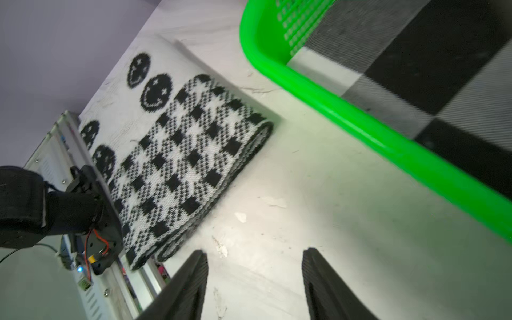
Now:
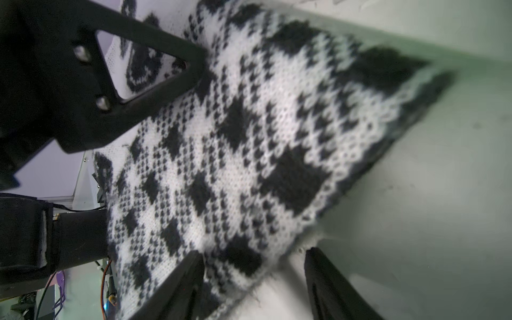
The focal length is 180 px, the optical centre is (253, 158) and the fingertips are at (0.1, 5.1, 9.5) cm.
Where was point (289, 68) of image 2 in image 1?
[233, 114]
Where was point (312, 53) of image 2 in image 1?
[240, 111]
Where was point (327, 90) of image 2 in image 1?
[243, 122]
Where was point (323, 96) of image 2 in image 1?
[241, 124]
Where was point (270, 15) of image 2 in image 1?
[227, 94]
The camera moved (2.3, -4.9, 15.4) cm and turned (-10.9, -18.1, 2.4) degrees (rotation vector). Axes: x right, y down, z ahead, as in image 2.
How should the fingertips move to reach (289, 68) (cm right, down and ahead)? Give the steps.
Match in image 1: (233, 114)
Lens distortion: small
With the camera's turn undone = (233, 114) rotated by (10.9, 18.1, -2.4) degrees = (288, 74)
Parallax in y = 74 - 68 = 6 px, too small to triangulate
Estimated depth ≈ 8.6 cm
Right of the camera ≈ 1.7 cm
Down from the camera ≈ -4.0 cm
Offset = (right, down, depth) - fingertips = (1.7, -4.0, 8.6) - (0.1, 5.1, 9.5) = (1.6, -9.1, -0.9) cm
Between the fingers? no
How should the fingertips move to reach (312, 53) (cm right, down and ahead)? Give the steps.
Match in image 1: (240, 111)
Lens distortion: small, but non-square pixels can throw off triangulation
Estimated depth ≈ 8.2 cm
Right of the camera ≈ 2.7 cm
Down from the camera ≈ -4.5 cm
Offset = (right, down, depth) - fingertips = (2.7, -4.5, 8.2) - (0.1, 5.1, 9.5) = (2.6, -9.6, -1.3) cm
Between the fingers? no
